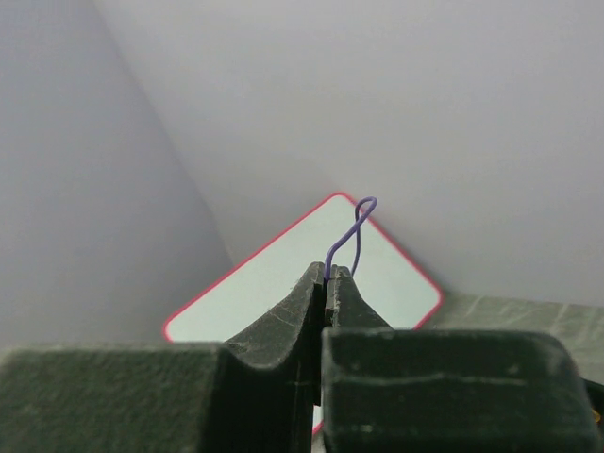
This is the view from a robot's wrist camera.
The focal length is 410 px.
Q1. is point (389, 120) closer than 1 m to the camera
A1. Yes.

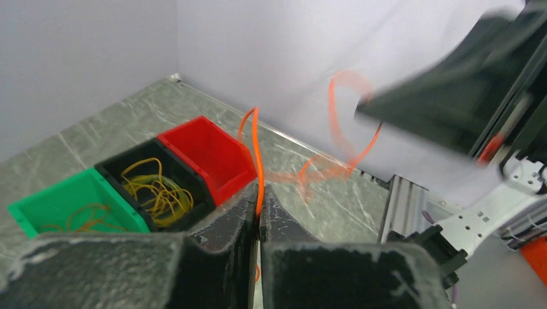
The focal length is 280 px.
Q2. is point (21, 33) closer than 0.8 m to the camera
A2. Yes.

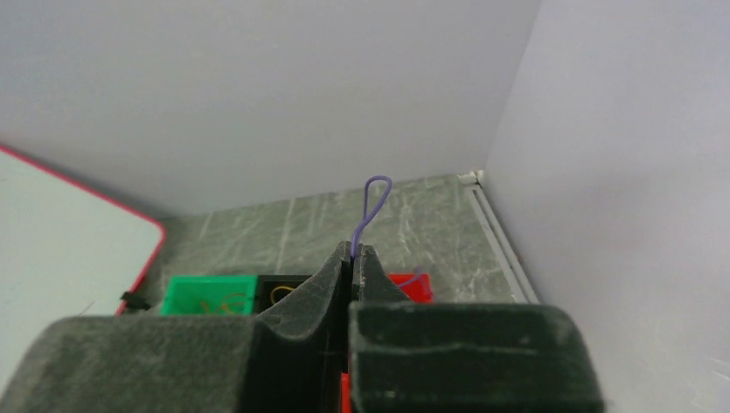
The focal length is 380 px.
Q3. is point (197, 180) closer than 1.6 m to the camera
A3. Yes.

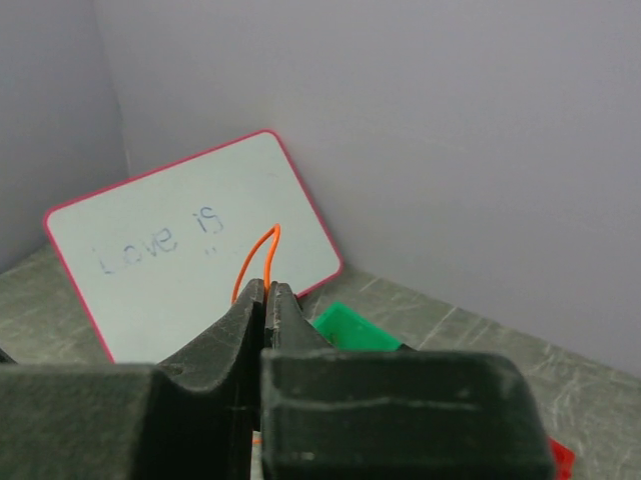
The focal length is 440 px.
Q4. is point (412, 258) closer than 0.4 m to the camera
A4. No.

